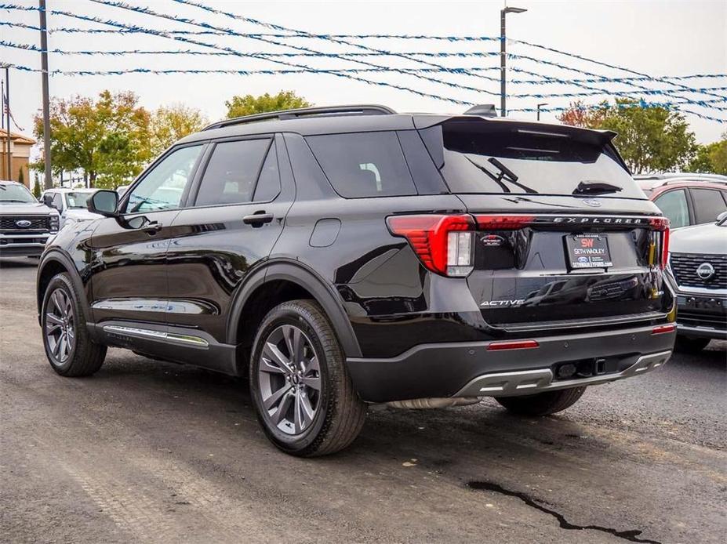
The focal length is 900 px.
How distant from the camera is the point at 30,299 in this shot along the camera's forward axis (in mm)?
13000

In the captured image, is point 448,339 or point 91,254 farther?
point 91,254

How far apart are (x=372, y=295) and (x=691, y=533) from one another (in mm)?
1764

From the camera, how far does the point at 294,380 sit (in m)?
4.84

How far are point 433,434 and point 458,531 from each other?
1.63 meters

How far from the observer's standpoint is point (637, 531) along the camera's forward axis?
3828mm

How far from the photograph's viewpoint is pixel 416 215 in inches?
168

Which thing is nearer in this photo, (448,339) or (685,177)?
(448,339)

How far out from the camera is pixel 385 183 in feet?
14.9

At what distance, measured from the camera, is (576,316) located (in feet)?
14.7

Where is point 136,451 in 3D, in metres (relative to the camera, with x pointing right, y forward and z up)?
(-1.24, 4.93, -0.99)

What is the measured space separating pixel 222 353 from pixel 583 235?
2204mm

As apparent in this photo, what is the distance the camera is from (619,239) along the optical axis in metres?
4.75

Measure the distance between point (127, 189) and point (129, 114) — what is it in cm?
6245

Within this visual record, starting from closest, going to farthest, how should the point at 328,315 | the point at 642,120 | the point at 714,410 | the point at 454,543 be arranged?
the point at 454,543 < the point at 328,315 < the point at 714,410 < the point at 642,120

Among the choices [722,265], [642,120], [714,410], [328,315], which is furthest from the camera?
[642,120]

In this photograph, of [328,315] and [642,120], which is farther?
[642,120]

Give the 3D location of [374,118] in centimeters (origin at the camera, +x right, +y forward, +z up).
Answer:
(6, 479, 82)

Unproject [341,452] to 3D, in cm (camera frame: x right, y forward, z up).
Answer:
(-12, 492, -99)

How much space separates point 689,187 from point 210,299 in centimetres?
617

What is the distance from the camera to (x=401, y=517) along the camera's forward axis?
3.94 metres

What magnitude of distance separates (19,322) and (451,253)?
7575mm

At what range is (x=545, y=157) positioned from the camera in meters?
4.78
